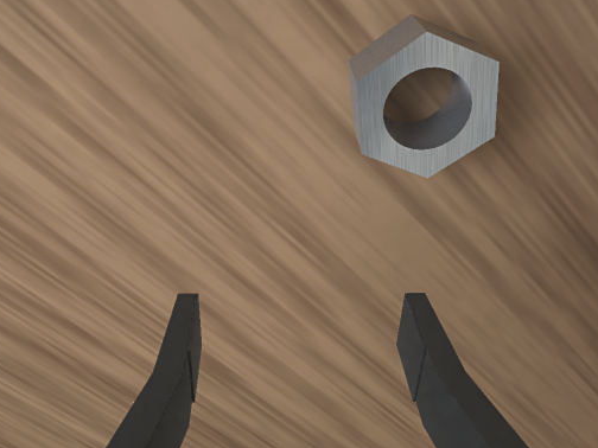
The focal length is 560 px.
the nut at (440, 128) depth value (mm)	174
distance from camera to the point at (102, 413) (mm)	258
the point at (458, 304)–the nut at (440, 128) distance (mm)	84
front-most of the point at (481, 90), the point at (458, 304)	point at (481, 90)
camera-to-point at (253, 247) distance (mm)	209
